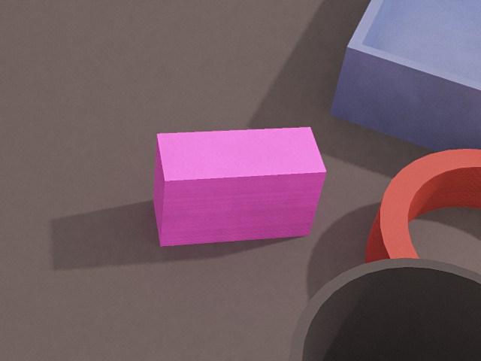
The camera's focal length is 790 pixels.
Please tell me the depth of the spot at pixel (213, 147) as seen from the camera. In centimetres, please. ~29.1 cm.
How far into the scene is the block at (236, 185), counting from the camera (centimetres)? ~28.5 cm.
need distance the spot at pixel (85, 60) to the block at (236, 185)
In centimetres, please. ~12.9 cm.
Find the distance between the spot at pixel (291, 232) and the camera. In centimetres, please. ~31.1 cm.
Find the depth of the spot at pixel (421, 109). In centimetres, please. ~34.7 cm.
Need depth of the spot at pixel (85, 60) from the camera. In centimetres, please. ~37.4 cm.
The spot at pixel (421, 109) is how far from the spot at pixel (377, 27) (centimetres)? ~6.4 cm.
